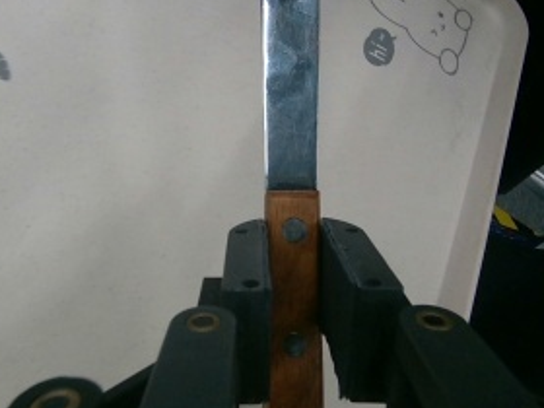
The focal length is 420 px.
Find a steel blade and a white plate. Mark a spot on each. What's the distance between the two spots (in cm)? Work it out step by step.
Steel blade: at (294, 107), depth ≈ 9.7 cm
White plate: at (35, 239), depth ≈ 14.6 cm
Offset across the image ≈ 9.1 cm
Depth offset = 14.6 − 9.7 = 4.9 cm
Total distance = √(offset across the image² + depth offset²) = √(9.1² + 4.9²) = 10.3 cm
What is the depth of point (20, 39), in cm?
17.0
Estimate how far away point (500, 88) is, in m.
0.260
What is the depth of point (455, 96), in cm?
25.0
